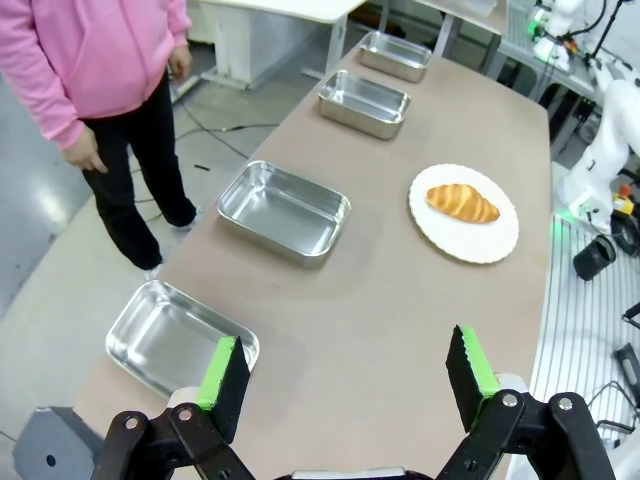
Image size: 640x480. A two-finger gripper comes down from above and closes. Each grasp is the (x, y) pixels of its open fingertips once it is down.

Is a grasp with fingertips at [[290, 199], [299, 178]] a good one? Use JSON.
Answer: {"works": true}

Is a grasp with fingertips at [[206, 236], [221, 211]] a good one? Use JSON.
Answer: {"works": false, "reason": "finger_hits_object"}

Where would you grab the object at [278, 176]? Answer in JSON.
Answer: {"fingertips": [[252, 257], [267, 231]]}

